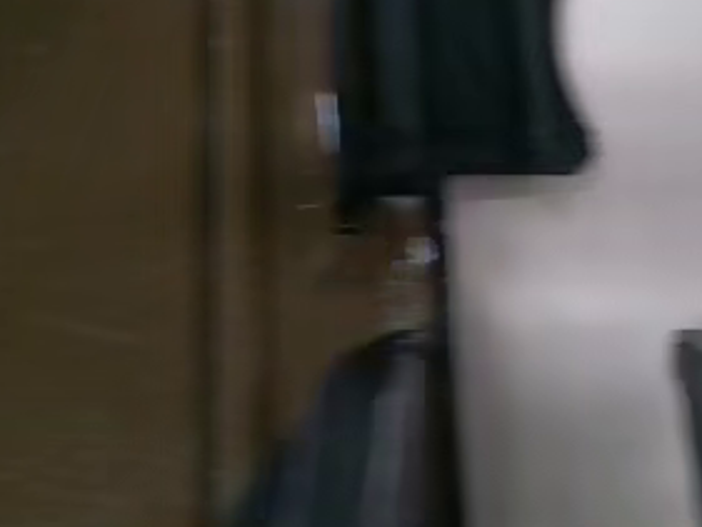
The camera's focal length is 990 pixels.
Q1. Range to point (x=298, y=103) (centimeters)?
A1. 11.5 centimeters

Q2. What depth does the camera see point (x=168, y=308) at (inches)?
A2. 4.1 inches

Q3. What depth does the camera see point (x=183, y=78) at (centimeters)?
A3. 11.5 centimeters

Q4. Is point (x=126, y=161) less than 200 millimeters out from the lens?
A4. yes

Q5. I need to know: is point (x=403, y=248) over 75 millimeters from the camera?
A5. yes

